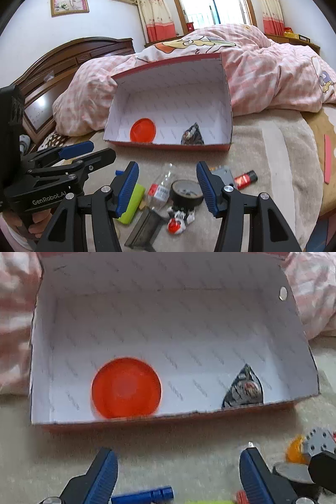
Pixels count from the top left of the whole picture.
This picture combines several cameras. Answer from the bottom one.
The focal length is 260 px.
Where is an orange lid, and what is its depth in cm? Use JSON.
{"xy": [126, 388], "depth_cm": 24.0}
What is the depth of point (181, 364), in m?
0.281
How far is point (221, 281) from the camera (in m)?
0.305
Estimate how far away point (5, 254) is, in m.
0.221
